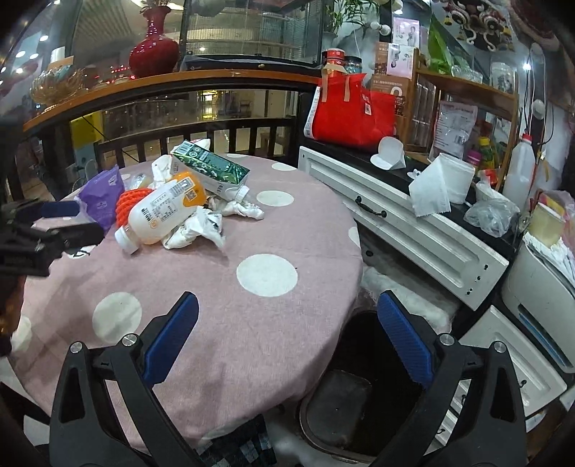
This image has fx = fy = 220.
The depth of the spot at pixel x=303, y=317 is twenty-one centimetres.
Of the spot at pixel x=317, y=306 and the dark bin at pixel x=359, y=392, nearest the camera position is the spot at pixel x=317, y=306.
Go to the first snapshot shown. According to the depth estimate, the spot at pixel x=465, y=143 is forty-five centimetres from the camera.
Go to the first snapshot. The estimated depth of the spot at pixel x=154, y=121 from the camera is ninety-seven centimetres.
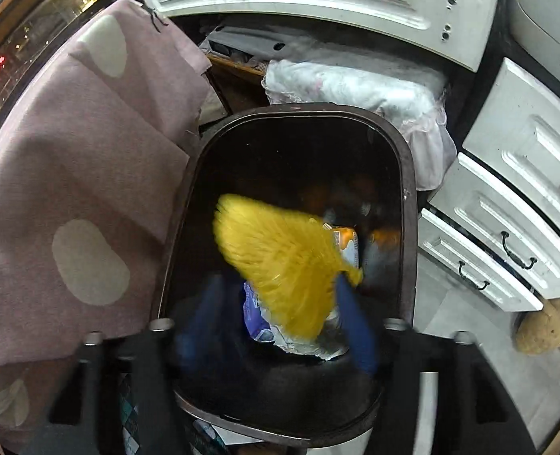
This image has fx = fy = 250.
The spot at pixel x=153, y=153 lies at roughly eighteen centimetres from the camera.
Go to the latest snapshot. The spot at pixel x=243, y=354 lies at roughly thirty-three centimetres from the camera.
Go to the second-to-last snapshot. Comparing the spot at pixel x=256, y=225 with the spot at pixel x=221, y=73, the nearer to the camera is the spot at pixel x=256, y=225.
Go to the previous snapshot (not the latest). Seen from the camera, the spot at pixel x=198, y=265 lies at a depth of twenty-five centimetres.
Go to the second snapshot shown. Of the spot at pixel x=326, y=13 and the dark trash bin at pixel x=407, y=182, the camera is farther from the spot at pixel x=326, y=13.
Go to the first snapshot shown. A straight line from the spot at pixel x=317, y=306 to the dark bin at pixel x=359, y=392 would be fifty-one centimetres long.
